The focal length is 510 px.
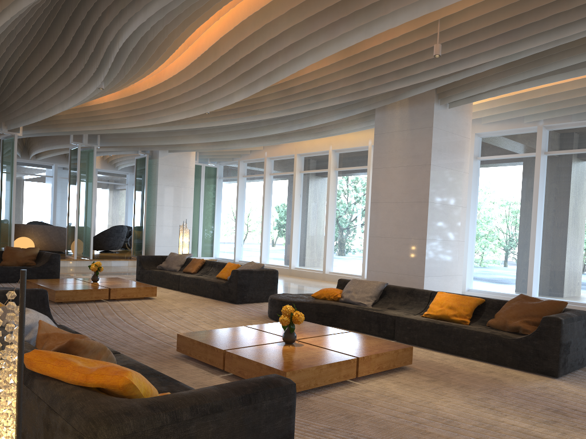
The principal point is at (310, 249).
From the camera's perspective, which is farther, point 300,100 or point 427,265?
point 300,100

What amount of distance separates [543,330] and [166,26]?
587cm

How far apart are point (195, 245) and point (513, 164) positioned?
1052 centimetres

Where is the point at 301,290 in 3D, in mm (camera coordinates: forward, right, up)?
(11156, -191, -910)

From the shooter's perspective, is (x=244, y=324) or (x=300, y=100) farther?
(x=300, y=100)

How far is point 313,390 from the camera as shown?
4.01 metres

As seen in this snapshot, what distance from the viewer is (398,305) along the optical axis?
674cm

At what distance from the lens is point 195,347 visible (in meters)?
4.63

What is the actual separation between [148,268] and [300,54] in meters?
6.11

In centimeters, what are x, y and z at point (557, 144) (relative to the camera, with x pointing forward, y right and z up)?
(954, 464, 195)

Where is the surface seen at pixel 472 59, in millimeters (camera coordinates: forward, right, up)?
(6510, 2083, 2428)

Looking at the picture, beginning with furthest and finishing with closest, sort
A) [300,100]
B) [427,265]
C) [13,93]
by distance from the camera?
1. [13,93]
2. [300,100]
3. [427,265]

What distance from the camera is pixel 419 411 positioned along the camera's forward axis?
12.0 ft

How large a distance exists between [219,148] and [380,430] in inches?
485

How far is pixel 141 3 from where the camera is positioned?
545 centimetres

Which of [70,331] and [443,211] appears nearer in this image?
[70,331]

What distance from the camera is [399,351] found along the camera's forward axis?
4679 mm

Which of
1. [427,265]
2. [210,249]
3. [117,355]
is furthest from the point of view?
[210,249]

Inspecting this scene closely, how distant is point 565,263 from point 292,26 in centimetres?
655

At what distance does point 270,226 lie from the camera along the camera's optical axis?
1564 centimetres

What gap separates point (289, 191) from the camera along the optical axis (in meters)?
15.0

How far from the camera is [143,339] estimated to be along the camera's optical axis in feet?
18.0

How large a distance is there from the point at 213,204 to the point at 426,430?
584 inches
